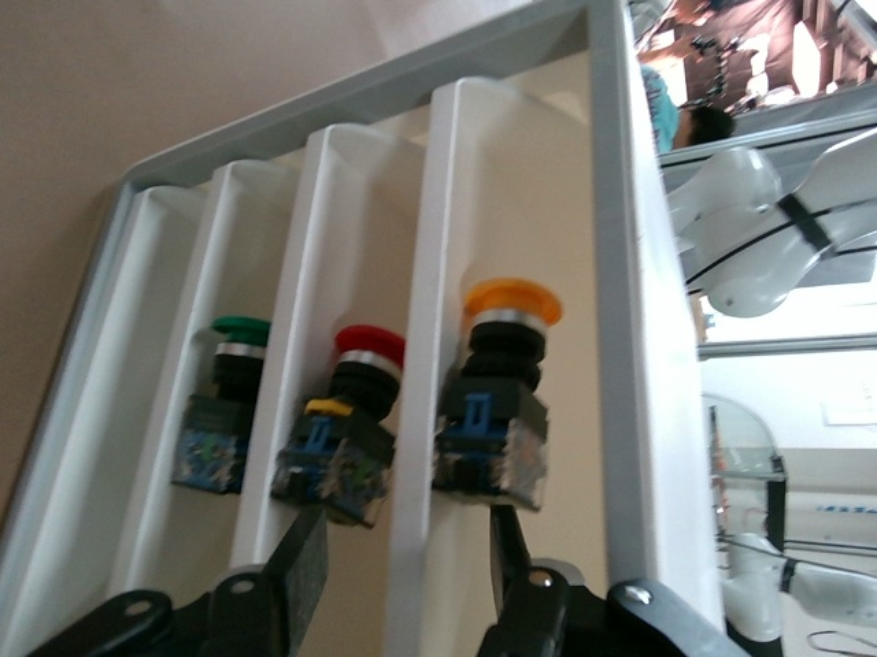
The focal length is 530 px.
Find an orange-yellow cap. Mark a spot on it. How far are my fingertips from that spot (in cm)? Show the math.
Where the fingertips would meet: pixel (409, 535), depth ≈ 16.4 cm
Orange-yellow cap: pixel (522, 294), depth ≈ 19.3 cm
Forward = object depth − fingertip depth = 19.3 − 16.4 = 2.9 cm
Right of the fingertips ≈ 3.9 cm
Down from the fingertips ≈ -7.7 cm
Straight-line distance = √(forward² + right² + down²) = √(2.9² + 3.9² + (-7.7)²) = 9.1 cm
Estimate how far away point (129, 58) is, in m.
0.322
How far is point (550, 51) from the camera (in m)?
0.202
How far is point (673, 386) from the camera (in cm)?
19.8
